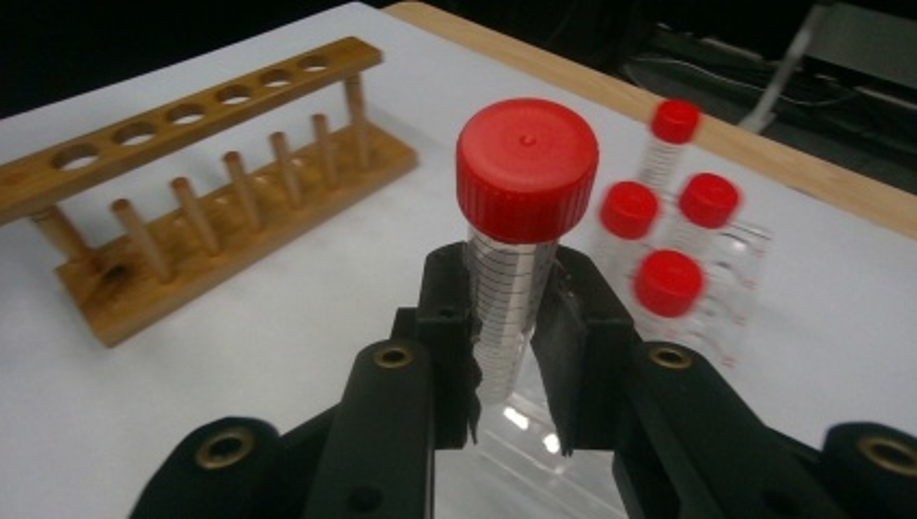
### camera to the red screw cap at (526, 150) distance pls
Roughly 5.4 centimeters

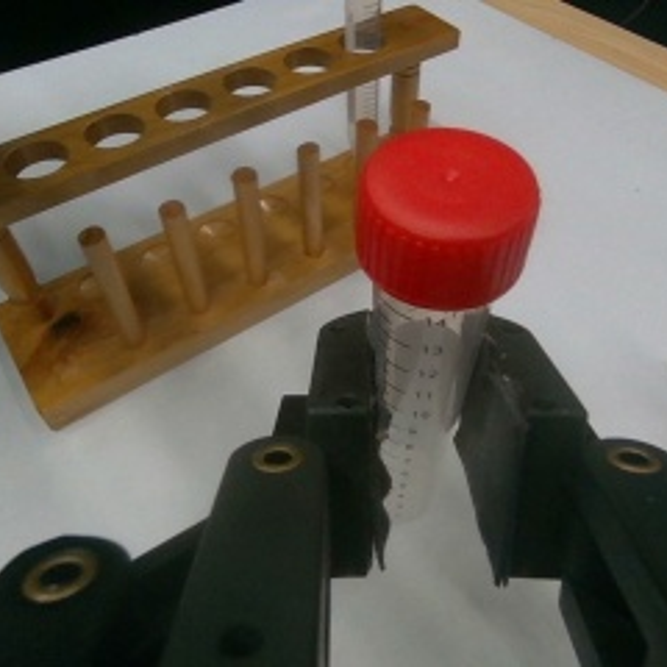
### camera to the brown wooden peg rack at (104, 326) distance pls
Roughly 26.0 centimeters

